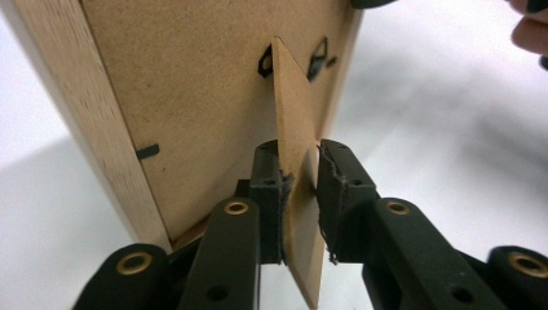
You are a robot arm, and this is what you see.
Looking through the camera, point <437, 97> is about 24 cm away.
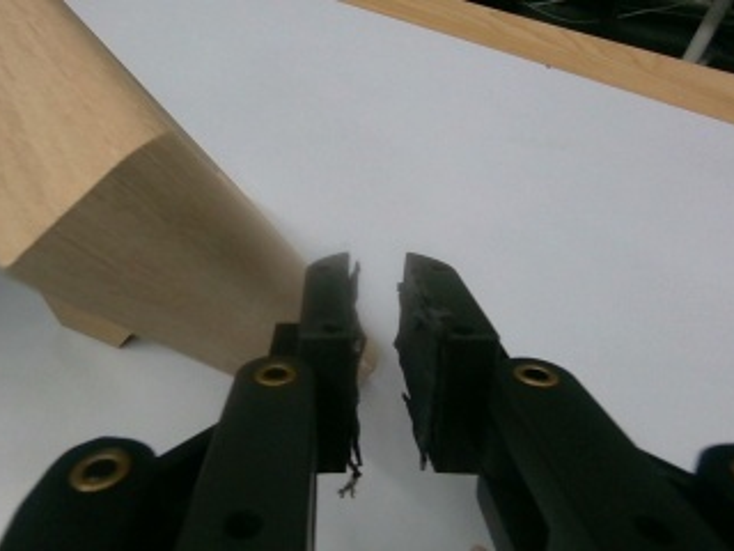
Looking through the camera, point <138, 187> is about 7 cm away.
